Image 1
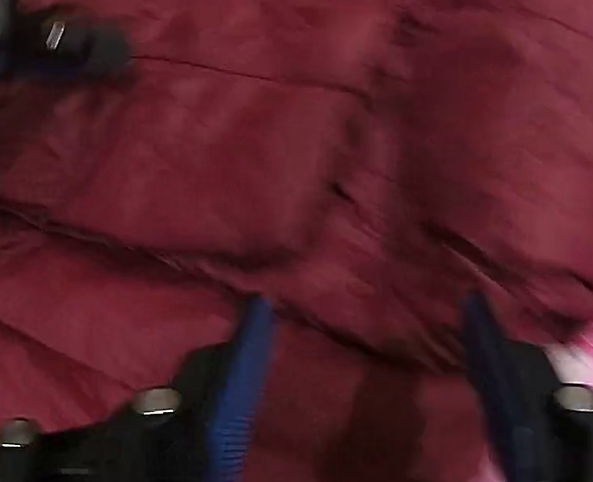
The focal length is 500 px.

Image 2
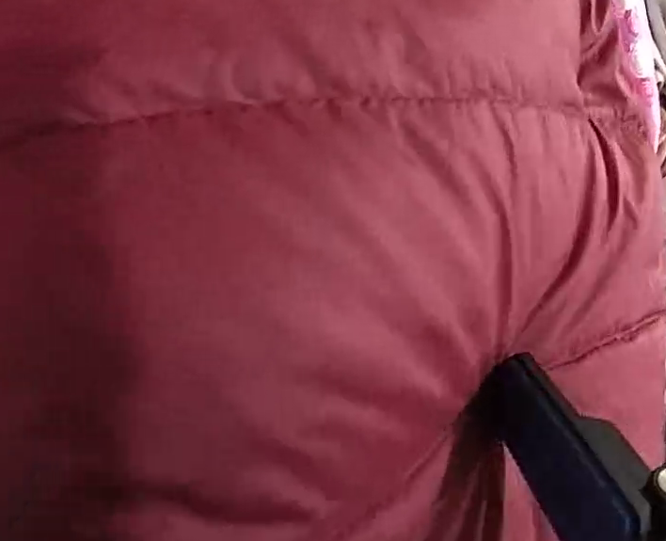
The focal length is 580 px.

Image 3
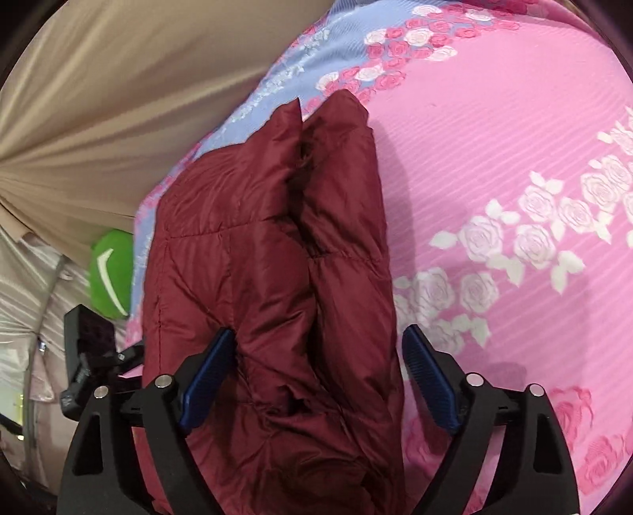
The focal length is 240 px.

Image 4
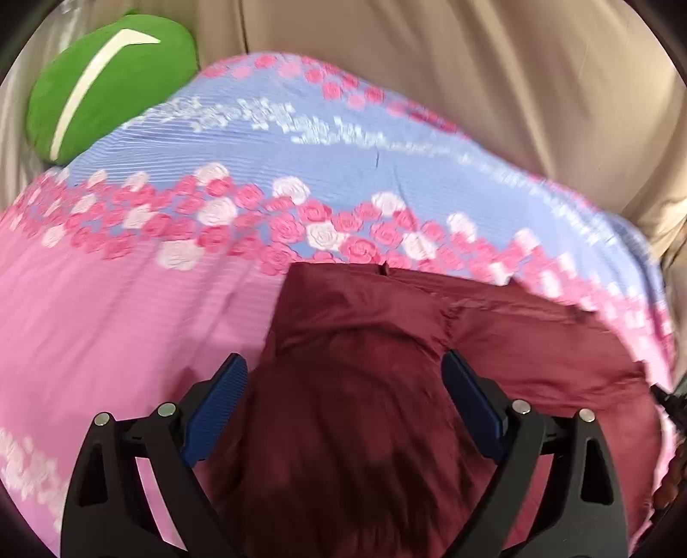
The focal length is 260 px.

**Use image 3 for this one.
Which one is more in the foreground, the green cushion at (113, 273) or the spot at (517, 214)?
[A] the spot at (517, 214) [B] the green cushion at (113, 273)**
[A]

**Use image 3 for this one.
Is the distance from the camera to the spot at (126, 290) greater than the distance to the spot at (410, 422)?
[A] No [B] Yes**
[B]

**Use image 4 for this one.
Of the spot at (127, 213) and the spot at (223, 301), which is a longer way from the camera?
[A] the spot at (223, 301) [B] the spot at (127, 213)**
[B]

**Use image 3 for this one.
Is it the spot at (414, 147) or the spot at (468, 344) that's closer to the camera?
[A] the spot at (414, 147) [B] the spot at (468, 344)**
[B]

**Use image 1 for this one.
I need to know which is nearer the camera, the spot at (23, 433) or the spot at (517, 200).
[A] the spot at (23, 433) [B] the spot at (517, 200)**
[A]

